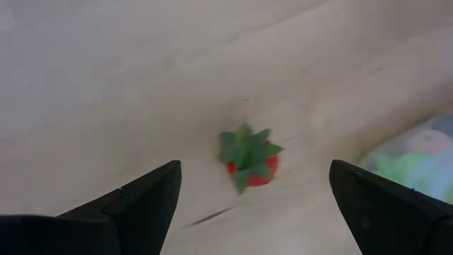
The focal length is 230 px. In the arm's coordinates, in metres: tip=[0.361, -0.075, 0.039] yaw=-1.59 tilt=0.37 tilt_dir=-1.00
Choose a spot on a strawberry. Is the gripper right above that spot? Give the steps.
Strawberry: at (249, 159)
Spot straight below the gripper: (225, 150)
Error right in the image ≈ 0.013 m
Error up in the image ≈ -0.005 m
Image right, in the arm's axes = (cos(yaw), sin(yaw)) = (cos(-1.59), sin(-1.59)) = (-0.019, -1.000)
Image up, in the arm's axes = (-sin(yaw), cos(yaw)) = (1.000, -0.019)
Move = error right × image right + error up × image up = 0.013 × (-0.019, -1.000) + (-0.005) × (1.000, -0.019) = (-0.005, -0.013) m
New position = tip + move = (0.361, -0.075) + (-0.005, -0.013) = (0.356, -0.088) m
Distance to move = √((-0.005)² + (-0.013)²) = 0.014 m
Lined up (within 0.02 m)? 0.014 < 0.02, so yes
